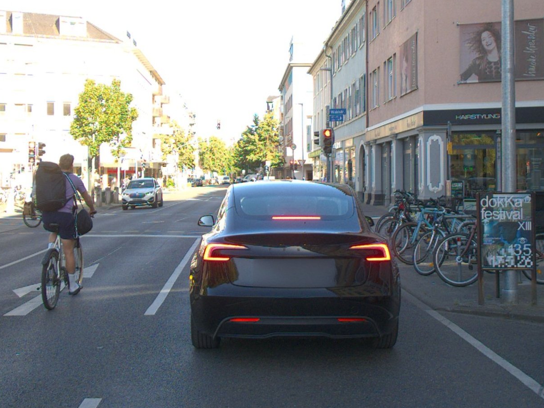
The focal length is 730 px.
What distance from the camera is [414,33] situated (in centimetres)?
2886

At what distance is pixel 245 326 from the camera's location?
572 centimetres

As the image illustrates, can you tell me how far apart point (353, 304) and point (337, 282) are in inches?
8.8

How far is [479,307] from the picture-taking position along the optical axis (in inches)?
330

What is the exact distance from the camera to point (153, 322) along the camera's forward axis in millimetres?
7633

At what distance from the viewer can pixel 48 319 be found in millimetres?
7834

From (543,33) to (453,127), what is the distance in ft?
14.6

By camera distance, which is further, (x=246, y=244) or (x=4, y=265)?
(x=4, y=265)

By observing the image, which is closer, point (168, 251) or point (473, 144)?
point (168, 251)

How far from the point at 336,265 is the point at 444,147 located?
73.6 ft

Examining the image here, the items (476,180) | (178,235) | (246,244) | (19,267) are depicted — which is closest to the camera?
(246,244)

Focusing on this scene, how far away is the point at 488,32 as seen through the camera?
87.0ft

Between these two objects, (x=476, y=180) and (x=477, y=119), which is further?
(x=476, y=180)

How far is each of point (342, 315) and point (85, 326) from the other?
3007 millimetres

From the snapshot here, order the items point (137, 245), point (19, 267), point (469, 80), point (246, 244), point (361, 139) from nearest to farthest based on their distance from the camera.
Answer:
1. point (246, 244)
2. point (19, 267)
3. point (137, 245)
4. point (469, 80)
5. point (361, 139)

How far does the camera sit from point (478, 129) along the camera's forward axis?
88.5ft

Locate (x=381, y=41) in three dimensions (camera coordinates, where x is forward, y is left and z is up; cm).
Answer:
(3551, -540, 766)

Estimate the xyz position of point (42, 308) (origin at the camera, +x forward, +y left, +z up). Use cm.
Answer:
(803, 253, -109)

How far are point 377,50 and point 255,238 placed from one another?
32631 mm

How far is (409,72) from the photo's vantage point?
2974 cm

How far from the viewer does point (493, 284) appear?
396 inches

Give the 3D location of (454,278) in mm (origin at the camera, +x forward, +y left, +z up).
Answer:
(10607, -2655, -1028)

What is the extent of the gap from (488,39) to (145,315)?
71.5 feet
